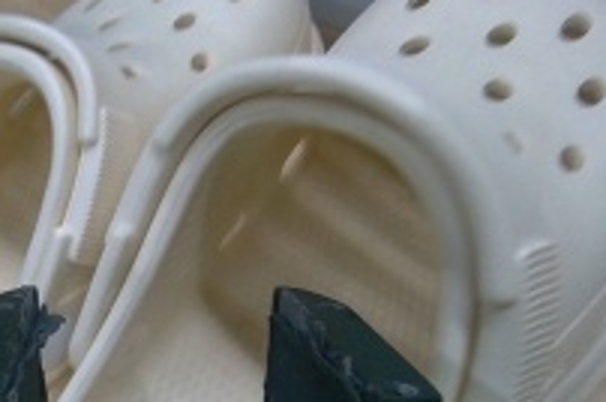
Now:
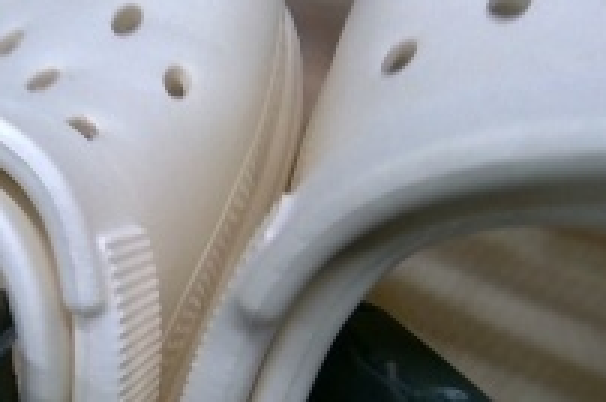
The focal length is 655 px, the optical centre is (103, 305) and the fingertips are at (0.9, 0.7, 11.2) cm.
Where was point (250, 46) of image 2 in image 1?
[261, 47]
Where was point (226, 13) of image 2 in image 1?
[250, 27]
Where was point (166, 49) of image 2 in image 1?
[201, 42]
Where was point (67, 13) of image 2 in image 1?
[149, 12]
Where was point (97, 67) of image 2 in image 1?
[154, 45]
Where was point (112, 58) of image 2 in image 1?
[165, 41]
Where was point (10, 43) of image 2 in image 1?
[109, 24]
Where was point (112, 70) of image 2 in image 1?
[162, 48]
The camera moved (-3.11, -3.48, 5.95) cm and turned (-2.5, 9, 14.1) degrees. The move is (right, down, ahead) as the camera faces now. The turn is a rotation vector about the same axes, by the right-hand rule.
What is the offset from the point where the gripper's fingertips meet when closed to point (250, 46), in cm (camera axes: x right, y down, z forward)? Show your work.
Same point in image 1: (261, 47)
Lens distortion: small
Without the rotation = (261, 47) rotated by (2.5, -9, -14.1) degrees = (88, 0)
Shift in x = 88 - 250 = -162 px
Pixels from centre = 88 - 103 = -15 px
Depth = (focal length × move right - pixels from centre × move ahead) / shift = (655 × (-3.11) - (-15) × 5.95) / (-162) = (-2037.05 - (-89.25)) / (-162) = -1947.8 / (-162) = 12.0 cm
Right of the camera = (x - centre x) × depth / focal length = (250 - 103) × 12.0 / 655 = 2.7 cm
Down from the camera = (y - centre y) × depth / focal length = (46 - 305) × 12.0 / 655 = -4.7 cm
From the fingertips = (right, down, depth) - fingertips = (2.7, -4.7, 12.0) - (0.9, 0.7, 11.2) = (1.8, -5.4, 0.8) cm
Would the fingertips close on that exact spot? no
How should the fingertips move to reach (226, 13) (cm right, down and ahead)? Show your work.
Same point in image 1: (250, 27)
Lens distortion: small
Without the rotation = (250, 27) rotated by (2.5, -9, -14.1) degrees = (72, -18)
Shift in x = 72 - 226 = -154 px
Pixels from centre = 72 - 103 = -31 px
Depth = (focal length × move right - pixels from centre × move ahead) / shift = (655 × (-3.11) - (-31) × 5.95) / (-154) = (-2037.05 - (-184.45)) / (-154) = -1852.6 / (-154) = 12.0 cm
Right of the camera = (x - centre x) × depth / focal length = (226 - 103) × 12.0 / 655 = 2.3 cm
Down from the camera = (y - centre y) × depth / focal length = (13 - 305) × 12.0 / 655 = -5.3 cm
From the fingertips = (right, down, depth) - fingertips = (2.3, -5.3, 12.0) - (0.9, 0.7, 11.2) = (1.4, -6.0, 0.8) cm
Would the fingertips close on that exact spot? no
